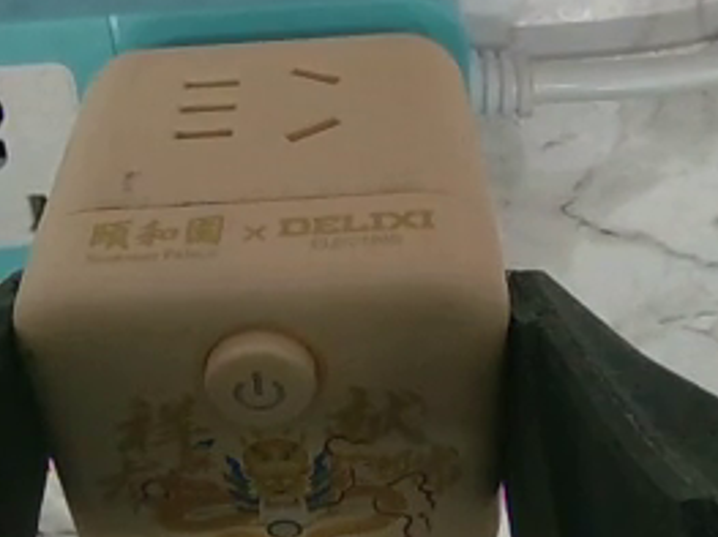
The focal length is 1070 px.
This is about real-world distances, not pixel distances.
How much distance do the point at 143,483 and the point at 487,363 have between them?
0.145 feet

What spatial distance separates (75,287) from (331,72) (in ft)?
0.17

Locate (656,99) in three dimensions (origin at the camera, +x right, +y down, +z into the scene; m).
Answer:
(0.058, -0.033, 0.206)

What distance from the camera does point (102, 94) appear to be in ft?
0.49

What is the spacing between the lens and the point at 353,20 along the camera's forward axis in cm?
17.0

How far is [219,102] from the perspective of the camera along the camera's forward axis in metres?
0.15

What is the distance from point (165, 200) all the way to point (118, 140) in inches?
0.64

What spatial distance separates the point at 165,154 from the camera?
0.444 ft

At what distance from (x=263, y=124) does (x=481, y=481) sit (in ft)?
0.17

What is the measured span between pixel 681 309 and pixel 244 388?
13.3cm

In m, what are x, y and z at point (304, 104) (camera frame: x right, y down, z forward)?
(-0.007, -0.022, 0.144)

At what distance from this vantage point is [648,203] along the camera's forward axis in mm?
217

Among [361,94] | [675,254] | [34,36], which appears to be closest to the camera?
[361,94]

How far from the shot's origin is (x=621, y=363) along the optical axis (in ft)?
0.35

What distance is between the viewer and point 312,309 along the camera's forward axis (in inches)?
4.64

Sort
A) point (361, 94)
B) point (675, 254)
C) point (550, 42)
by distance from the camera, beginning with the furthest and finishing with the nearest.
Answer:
point (675, 254) → point (550, 42) → point (361, 94)

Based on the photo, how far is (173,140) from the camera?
13.8 centimetres

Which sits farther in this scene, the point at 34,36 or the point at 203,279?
the point at 34,36

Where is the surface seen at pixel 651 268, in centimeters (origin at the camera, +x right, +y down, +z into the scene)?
(6.0, 0.0, 22.4)

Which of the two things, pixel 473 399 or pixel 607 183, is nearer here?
pixel 473 399

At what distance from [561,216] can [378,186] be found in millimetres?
98

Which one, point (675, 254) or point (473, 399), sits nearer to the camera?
point (473, 399)

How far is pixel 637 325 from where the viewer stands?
0.23 m
